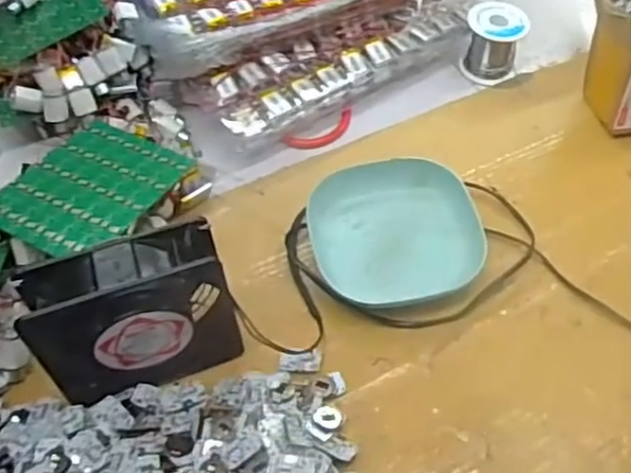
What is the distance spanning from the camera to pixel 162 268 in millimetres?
430

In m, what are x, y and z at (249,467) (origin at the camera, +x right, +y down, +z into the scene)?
(-0.040, 0.144, 0.437)

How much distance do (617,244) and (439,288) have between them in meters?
0.172

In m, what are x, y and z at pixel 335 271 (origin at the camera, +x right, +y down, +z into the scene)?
(0.017, 0.028, 0.553)

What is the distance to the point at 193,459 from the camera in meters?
0.439

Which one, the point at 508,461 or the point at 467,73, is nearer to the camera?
the point at 508,461

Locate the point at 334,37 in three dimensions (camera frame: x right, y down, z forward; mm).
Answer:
(20, -204, 676)

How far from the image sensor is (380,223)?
0.578 m

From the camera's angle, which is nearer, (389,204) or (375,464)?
(375,464)

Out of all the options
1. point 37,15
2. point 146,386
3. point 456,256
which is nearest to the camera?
point 146,386

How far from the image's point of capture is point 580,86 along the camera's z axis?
2.232ft

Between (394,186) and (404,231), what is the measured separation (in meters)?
0.046

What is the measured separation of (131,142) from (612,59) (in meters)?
0.451

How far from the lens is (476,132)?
0.656 metres

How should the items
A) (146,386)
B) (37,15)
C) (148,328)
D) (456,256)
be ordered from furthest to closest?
(37,15) → (456,256) → (146,386) → (148,328)

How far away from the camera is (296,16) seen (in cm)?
62.9

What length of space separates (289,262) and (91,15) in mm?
308

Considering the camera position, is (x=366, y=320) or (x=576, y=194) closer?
(x=366, y=320)

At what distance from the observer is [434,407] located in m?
0.477

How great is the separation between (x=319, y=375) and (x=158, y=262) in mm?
146

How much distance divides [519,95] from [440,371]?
0.334 meters

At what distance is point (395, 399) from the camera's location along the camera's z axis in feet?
1.586

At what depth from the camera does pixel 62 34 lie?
0.630 meters
